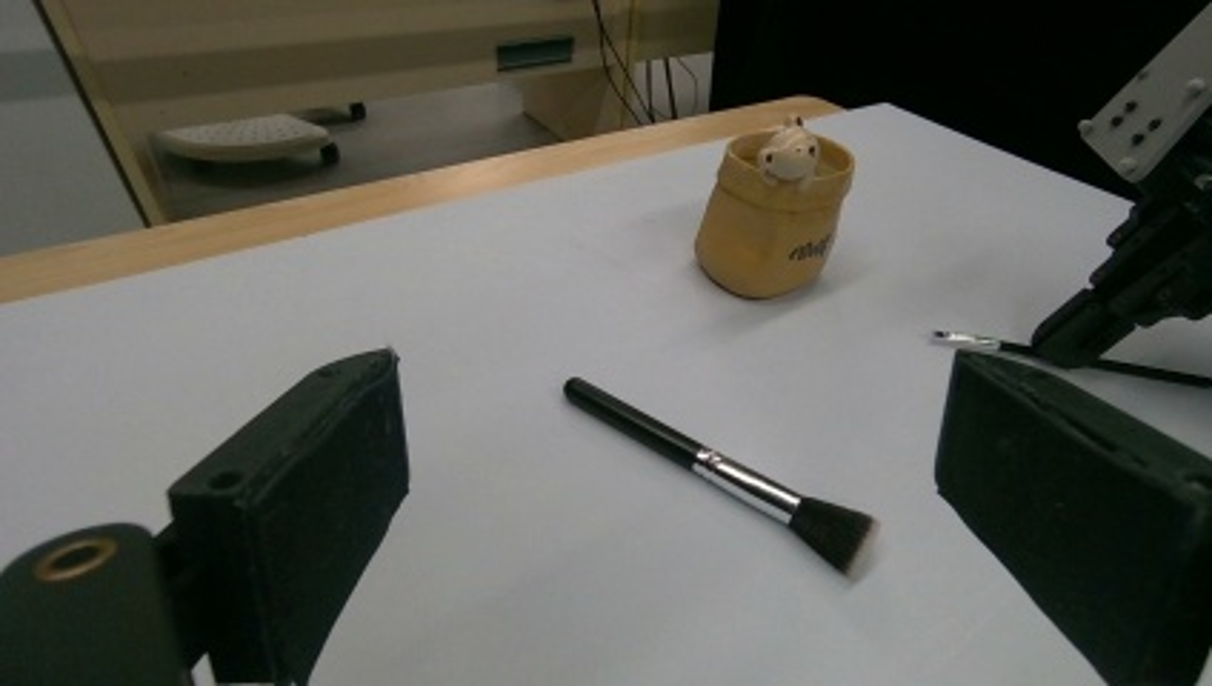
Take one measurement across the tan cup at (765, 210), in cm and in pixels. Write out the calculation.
Physical size ≈ 7.2 cm
Edge pixels: (712, 195), (833, 231)
Size in pixels = √((833 - 712)² + (231 - 195)²) = 126 px
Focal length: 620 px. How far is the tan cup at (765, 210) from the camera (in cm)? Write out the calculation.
Distance from the camera = focal length · physical size / size in pixels = 620 · 7.2 / 126 = 35.4 cm
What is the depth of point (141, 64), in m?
1.136
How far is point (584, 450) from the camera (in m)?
0.279
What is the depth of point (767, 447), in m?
0.287
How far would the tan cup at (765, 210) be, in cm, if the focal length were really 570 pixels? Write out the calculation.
Distance from the camera = focal length · physical size / size in pixels = 570 · 7.2 / 126 = 32.6 cm
